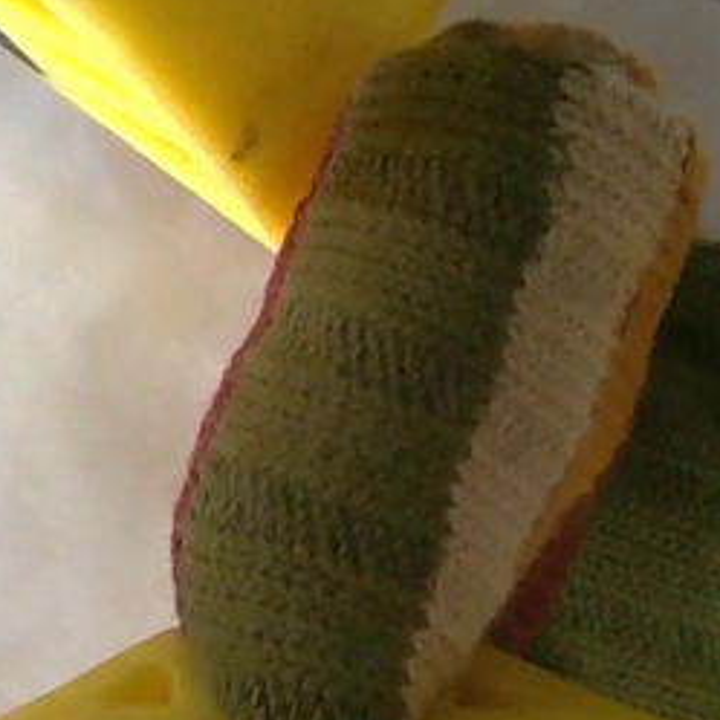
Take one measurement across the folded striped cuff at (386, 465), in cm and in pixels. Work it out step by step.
True span ≈ 2.5 cm
Opposite edges: (220, 391), (553, 540)
Span in pixels = √((553 - 220)² + (540 - 391)²) = 365 px
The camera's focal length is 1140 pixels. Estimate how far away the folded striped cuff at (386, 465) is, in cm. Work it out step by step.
Distance = focal length · true span / span in pixels = 1140 · 2.5 / 365 = 7.8 cm
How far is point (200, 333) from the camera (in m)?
0.11
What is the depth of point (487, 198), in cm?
7.3
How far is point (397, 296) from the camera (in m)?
0.07
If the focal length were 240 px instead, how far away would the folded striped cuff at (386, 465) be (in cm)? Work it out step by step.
Distance = focal length · true span / span in pixels = 240 · 2.5 / 365 = 1.6 cm
